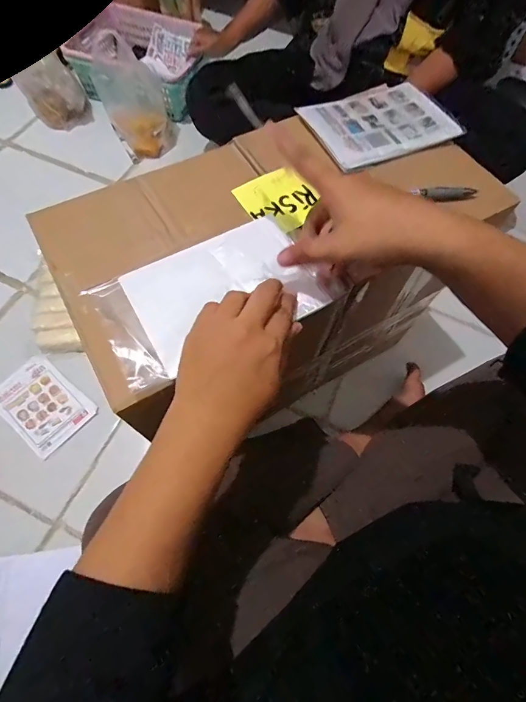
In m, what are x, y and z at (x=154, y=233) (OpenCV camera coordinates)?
(-0.105, -0.114, 0.353)

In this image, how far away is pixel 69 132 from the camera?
0.898 meters

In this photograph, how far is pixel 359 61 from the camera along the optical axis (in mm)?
749

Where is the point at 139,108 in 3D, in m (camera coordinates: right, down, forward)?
(-0.277, -0.545, 0.815)

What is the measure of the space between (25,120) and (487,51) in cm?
105.2

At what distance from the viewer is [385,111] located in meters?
0.423

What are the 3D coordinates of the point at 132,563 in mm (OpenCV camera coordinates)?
(-73, 119, 204)

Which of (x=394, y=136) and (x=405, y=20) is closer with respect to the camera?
(x=394, y=136)

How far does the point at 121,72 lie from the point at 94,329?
2.527ft

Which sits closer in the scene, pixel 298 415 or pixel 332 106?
pixel 332 106

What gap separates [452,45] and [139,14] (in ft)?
2.521

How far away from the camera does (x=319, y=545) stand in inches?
18.36

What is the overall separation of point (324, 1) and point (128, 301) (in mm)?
887

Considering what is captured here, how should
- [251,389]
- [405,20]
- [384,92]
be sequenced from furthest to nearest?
[405,20] > [384,92] > [251,389]

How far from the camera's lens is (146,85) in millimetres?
805

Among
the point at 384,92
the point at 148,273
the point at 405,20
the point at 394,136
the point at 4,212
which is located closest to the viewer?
the point at 148,273

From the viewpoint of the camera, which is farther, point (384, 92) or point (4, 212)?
point (4, 212)

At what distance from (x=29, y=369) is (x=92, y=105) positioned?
694mm

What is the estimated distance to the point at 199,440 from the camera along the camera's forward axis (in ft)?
0.722

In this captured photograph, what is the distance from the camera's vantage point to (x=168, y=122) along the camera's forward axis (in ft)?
2.820

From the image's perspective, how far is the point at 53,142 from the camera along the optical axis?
0.889 metres

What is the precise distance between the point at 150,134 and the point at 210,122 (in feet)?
0.484

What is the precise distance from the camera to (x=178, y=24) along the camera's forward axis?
37.20 inches
